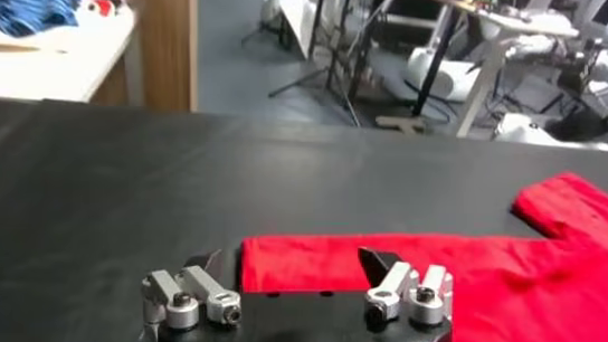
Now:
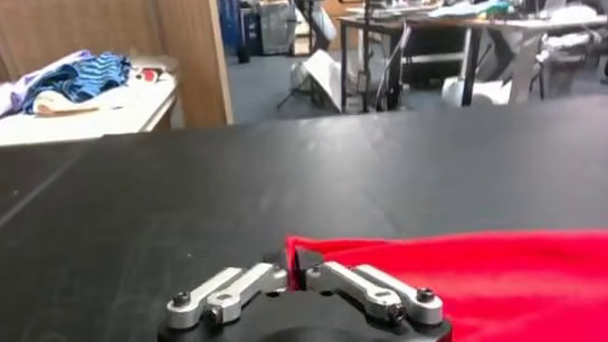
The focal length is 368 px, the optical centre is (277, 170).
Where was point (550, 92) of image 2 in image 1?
[504, 80]
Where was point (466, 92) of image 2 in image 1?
[432, 69]
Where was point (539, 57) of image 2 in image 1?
[507, 53]
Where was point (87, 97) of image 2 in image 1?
[24, 32]
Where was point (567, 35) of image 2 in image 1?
[536, 35]
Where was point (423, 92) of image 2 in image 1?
[390, 53]
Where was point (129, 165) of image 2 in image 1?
[71, 158]
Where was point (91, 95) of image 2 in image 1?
[28, 29]
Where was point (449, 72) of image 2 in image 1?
[420, 38]
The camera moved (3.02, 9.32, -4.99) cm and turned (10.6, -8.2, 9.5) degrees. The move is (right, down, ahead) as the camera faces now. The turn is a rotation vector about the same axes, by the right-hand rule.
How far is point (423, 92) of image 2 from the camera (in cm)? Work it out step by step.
In image 1: (390, 53)
Lens distortion: small
Without the rotation = (390, 53) rotated by (-10.6, 8.2, -9.5) degrees = (428, 99)
Parallax in y = 99 - 92 = 7 px, too small to triangulate
Depth ~ 354.5 cm
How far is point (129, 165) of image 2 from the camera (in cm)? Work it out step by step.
In image 1: (71, 158)
Lens distortion: small
Without the rotation = (71, 158) rotated by (-10.6, 8.2, -9.5) degrees = (139, 253)
Parallax in y = 253 - 165 = 88 px
Pixels from centre = 253 - 170 = 83 px
Depth = (focal length * move down - pixels from centre * move ahead) / parallax = (368 * 9.32 - 83 * (-4.99)) / 88 = (3429.76 - (-414.17)) / 88 = 3843.93 / 88 = 43.7 cm
